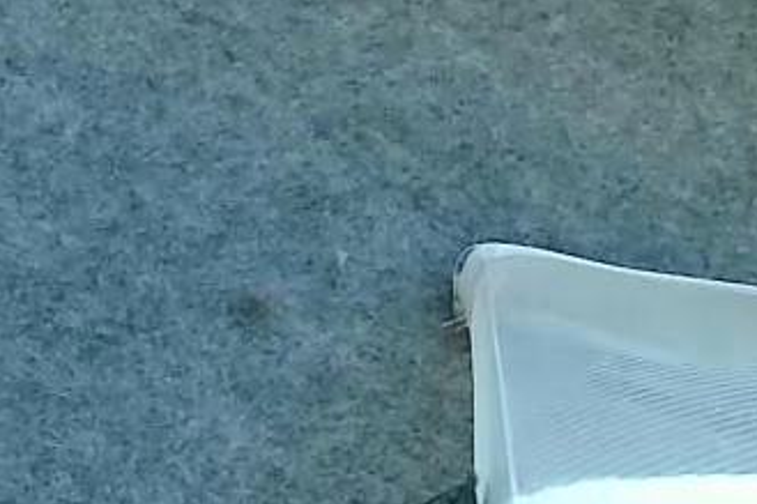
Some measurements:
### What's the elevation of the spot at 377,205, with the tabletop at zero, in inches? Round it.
0

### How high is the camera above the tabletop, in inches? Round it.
11

